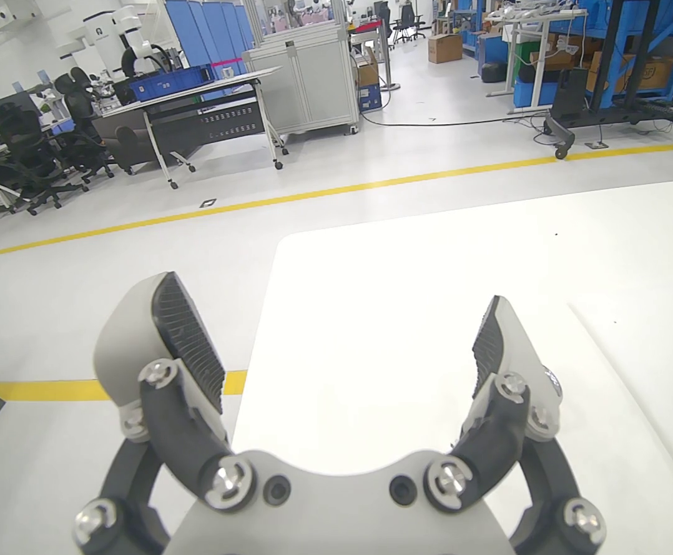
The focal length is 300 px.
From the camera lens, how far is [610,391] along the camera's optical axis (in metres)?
0.243

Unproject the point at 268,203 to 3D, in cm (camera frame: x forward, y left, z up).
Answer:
(216.0, 48.9, 53.1)

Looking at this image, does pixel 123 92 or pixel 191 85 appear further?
pixel 123 92

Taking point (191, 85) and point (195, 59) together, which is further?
point (195, 59)

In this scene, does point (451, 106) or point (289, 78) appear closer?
point (289, 78)

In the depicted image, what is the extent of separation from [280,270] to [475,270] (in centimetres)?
27.0

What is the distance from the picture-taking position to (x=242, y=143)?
10.787ft

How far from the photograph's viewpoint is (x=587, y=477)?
206 mm

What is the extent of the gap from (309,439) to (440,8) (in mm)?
7429

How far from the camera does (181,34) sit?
13.250ft

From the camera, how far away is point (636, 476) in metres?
0.198

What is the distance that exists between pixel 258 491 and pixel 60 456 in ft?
4.909

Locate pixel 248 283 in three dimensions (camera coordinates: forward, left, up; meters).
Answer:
(1.540, 0.452, -0.032)

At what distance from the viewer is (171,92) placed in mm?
2325

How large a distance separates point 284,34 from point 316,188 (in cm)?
146.9

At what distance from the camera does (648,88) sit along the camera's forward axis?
1.954 m

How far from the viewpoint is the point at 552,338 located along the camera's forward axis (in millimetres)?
290

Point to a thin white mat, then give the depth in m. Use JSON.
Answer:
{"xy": [664, 378], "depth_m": 0.238}
